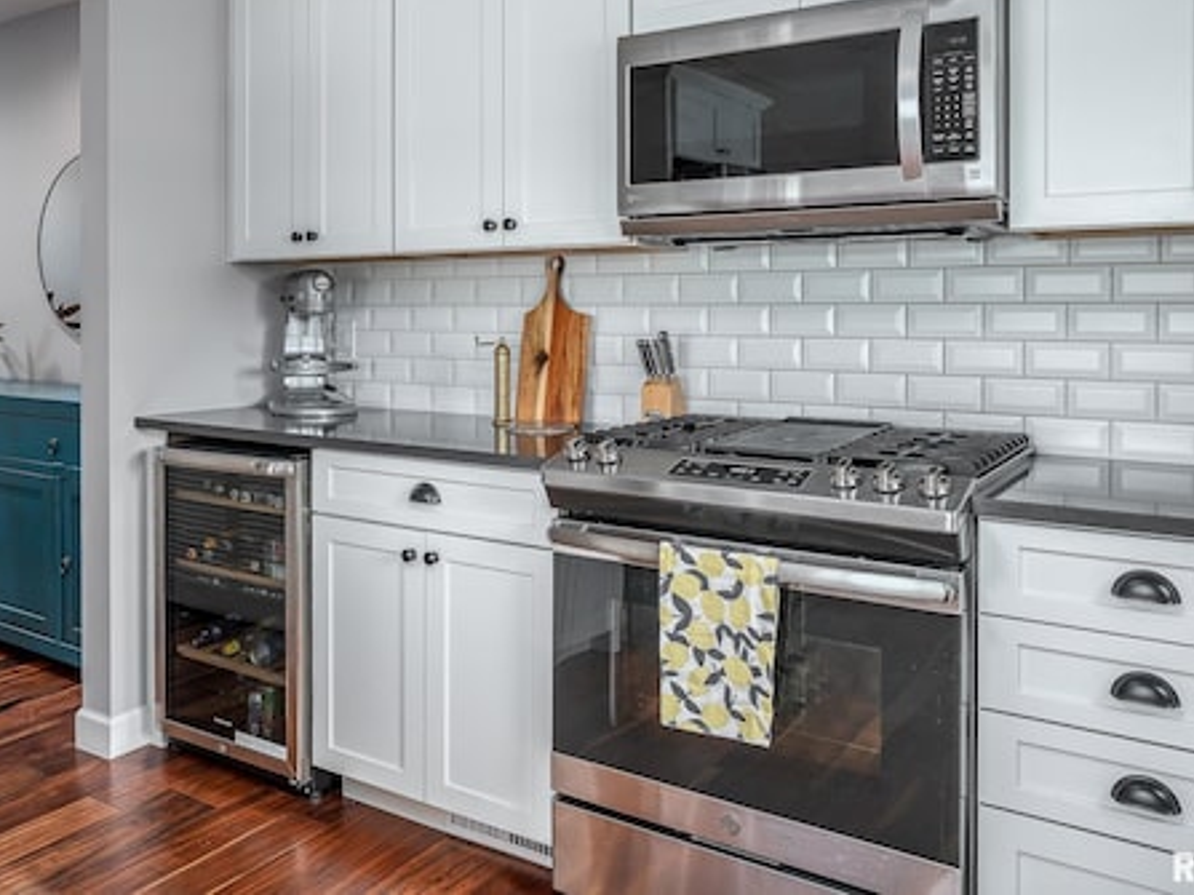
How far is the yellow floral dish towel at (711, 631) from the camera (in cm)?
194.9
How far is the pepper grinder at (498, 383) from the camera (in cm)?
298.6
